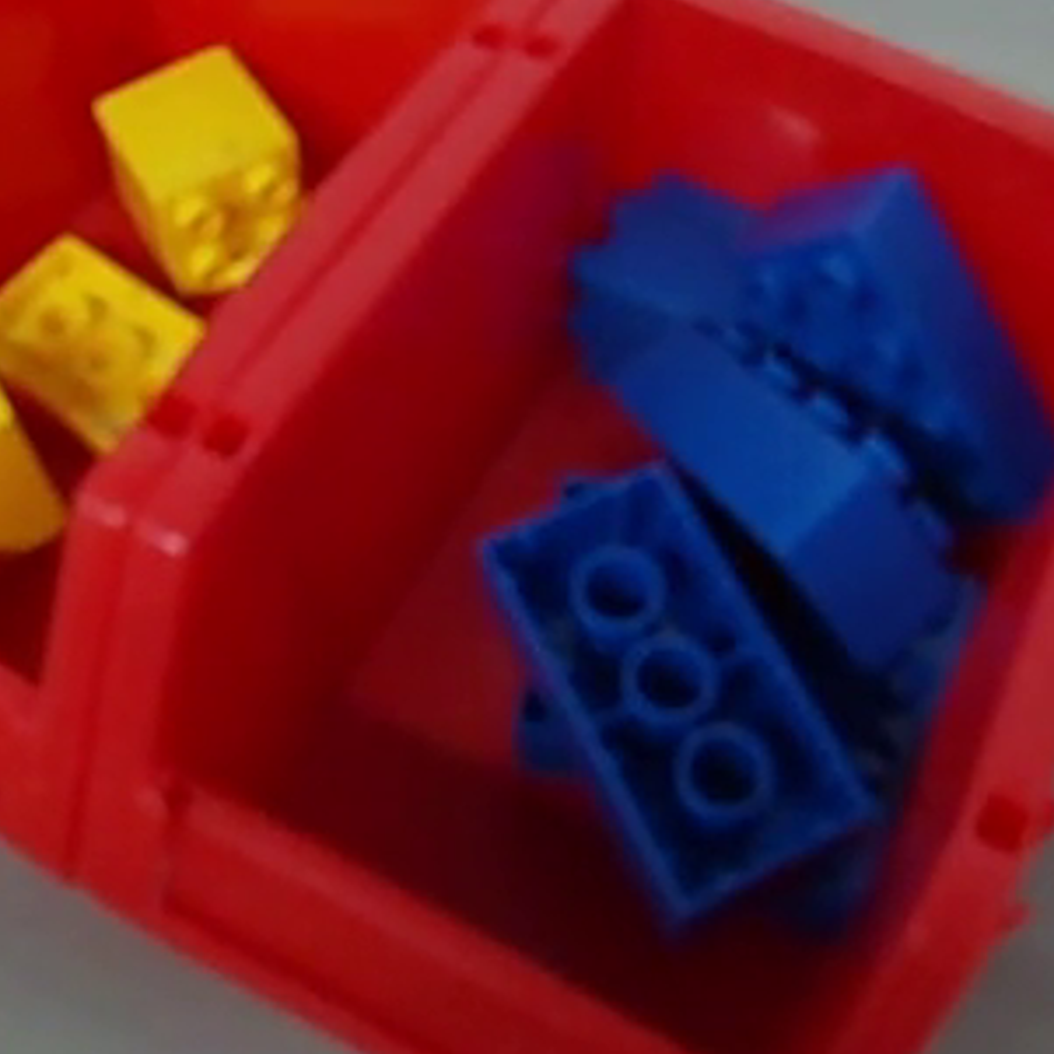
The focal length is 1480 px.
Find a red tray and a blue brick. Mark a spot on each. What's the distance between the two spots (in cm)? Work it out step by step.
Red tray: pixel (239, 702), depth ≈ 22.2 cm
Blue brick: pixel (698, 733), depth ≈ 21.2 cm
Difference across the image ≈ 6.9 cm
Depth difference = 22.2 - 21.2 = 1.0 cm
Straight-line distance = sqrt(difference across the image^2 + depth difference^2) = sqrt(6.9^2 + 1.0^2) = 7.0 cm
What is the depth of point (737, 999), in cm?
23.8
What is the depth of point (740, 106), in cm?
24.2
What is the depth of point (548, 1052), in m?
0.198
